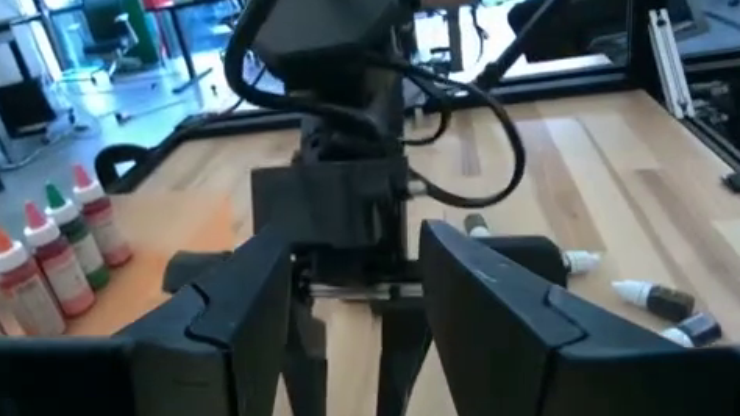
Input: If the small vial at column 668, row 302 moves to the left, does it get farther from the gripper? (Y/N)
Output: N
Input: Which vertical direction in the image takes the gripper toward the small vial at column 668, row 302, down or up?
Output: down
